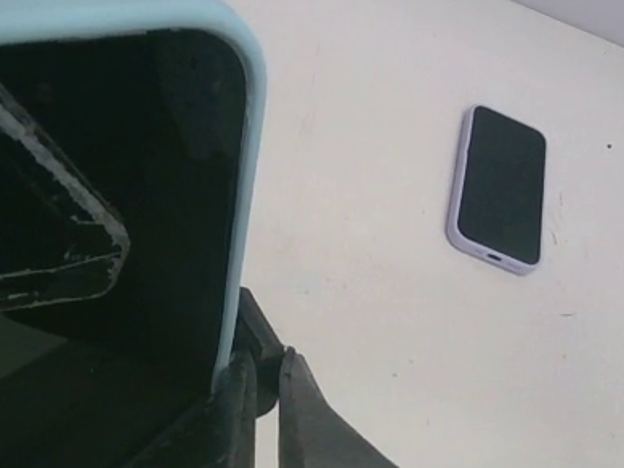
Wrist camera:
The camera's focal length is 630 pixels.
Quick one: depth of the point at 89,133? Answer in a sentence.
From the viewpoint of this photo, the point at 89,133 is 10cm away.
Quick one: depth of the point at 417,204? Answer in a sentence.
From the viewpoint of this photo, the point at 417,204 is 48cm away.
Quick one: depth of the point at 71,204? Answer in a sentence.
From the viewpoint of this photo, the point at 71,204 is 10cm away.
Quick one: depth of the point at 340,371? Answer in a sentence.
From the viewpoint of this photo, the point at 340,371 is 38cm away.
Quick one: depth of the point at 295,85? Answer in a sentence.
From the viewpoint of this photo, the point at 295,85 is 50cm away.
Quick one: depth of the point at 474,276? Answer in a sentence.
From the viewpoint of this photo, the point at 474,276 is 46cm away.
